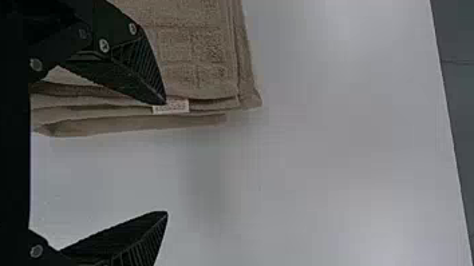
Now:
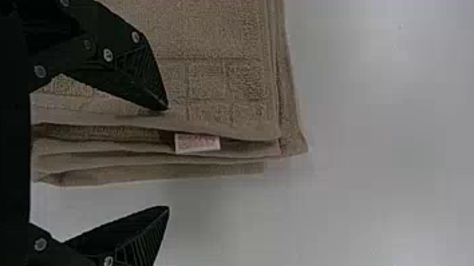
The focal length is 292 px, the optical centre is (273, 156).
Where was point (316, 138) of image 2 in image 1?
[270, 95]
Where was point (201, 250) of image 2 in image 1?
[178, 187]
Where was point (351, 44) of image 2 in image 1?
[299, 15]
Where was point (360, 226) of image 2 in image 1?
[307, 165]
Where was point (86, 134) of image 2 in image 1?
[73, 91]
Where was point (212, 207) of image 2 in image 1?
[185, 153]
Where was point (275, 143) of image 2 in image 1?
[235, 98]
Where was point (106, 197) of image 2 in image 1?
[93, 146]
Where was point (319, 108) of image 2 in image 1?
[272, 70]
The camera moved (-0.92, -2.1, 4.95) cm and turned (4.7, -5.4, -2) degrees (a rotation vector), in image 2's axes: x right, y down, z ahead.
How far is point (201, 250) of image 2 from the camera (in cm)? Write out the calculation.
In image 1: (178, 187)
Lens distortion: small
With the camera's turn undone = (178, 187) rotated by (-4.7, 5.4, 2) degrees = (205, 208)
Shift in y = 208 - 250 = -42 px
Pixels from centre = 208 - 156 = 52 px
Depth = (focal length * move down - pixels from centre * move ahead) / shift = (292 * (-2.1) - 52 * 4.95) / (-42) = (-613.2 - 257.4) / (-42) = -870.6 / (-42) = 20.7 cm
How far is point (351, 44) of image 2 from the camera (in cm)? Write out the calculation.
In image 1: (299, 15)
Lens distortion: small
With the camera's turn undone = (299, 15) rotated by (-4.7, 5.4, 2) degrees = (330, 43)
Shift in x = 330 - 351 = -21 px
Pixels from centre = 330 - 273 = 57 px
Depth = (focal length * move right - pixels from centre * move ahead) / shift = (292 * (-0.92) - 57 * 4.95) / (-21) = (-268.64 - 282.15) / (-21) = -550.79 / (-21) = 26.2 cm
